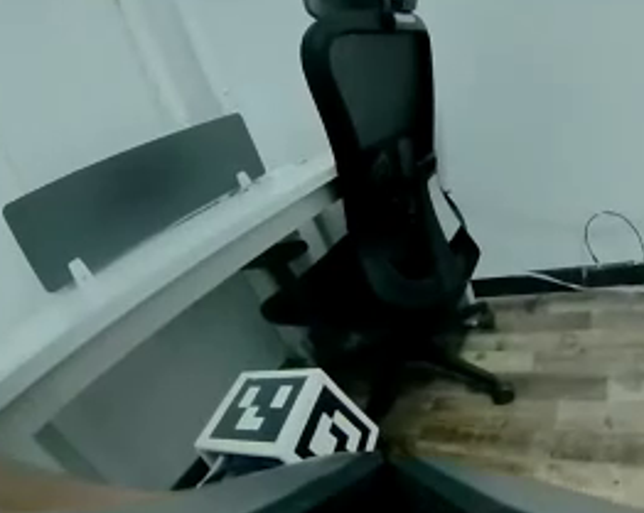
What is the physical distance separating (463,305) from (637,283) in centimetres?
63.0

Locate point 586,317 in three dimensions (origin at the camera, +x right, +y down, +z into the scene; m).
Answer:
(0.855, 0.197, 1.018)

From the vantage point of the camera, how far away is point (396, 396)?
3.762ft

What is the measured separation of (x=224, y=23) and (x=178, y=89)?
0.309 metres

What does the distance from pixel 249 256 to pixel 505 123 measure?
2.930ft

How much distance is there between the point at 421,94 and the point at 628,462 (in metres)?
1.013

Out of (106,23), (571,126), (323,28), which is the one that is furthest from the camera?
(106,23)

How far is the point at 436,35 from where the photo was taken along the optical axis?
1.008 metres

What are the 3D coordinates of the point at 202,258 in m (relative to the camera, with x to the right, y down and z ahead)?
(-0.165, 0.003, 0.516)

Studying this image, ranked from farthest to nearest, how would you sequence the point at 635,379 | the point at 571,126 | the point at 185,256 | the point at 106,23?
the point at 106,23 > the point at 571,126 > the point at 635,379 > the point at 185,256

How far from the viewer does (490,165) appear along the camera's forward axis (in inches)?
44.08

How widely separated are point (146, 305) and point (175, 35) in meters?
1.187

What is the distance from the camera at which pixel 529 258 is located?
1.201 meters

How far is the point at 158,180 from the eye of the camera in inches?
41.50

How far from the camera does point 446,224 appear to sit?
852 mm

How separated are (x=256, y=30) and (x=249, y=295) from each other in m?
0.948

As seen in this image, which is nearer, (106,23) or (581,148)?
(581,148)

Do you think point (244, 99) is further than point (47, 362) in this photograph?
Yes

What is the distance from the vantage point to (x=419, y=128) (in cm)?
92.0

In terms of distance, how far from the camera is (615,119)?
84.4 cm

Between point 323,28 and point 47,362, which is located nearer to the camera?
point 47,362

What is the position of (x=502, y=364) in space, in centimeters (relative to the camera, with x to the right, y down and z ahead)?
(55.5, 33.7, 104.0)

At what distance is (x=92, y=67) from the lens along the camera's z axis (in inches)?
41.35
